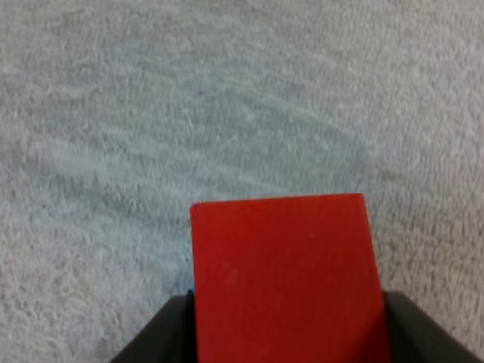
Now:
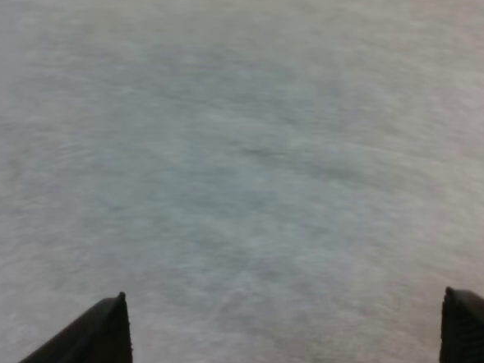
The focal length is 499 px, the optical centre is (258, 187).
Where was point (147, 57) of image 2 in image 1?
out of view
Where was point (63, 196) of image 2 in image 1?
out of view
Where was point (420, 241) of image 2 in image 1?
out of view
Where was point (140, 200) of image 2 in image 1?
out of view
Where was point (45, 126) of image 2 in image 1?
out of view
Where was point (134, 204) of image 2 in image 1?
out of view
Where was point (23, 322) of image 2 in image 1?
out of view
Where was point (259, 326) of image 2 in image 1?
[253, 9]
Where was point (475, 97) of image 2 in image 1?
out of view
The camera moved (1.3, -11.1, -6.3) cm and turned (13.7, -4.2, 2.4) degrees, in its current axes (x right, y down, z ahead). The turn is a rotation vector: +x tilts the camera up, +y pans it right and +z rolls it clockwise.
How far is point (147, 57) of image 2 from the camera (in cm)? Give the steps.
In image 1: out of view, so can't triangulate
Depth ≈ 41.2 cm
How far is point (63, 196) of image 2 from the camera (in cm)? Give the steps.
In image 1: out of view, so can't triangulate
Depth ≈ 35.2 cm
